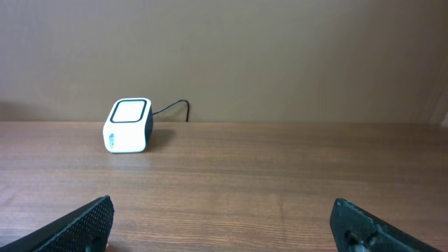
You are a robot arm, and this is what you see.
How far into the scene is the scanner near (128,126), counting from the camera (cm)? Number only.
48.0
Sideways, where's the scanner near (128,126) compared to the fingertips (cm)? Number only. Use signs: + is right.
-19.9
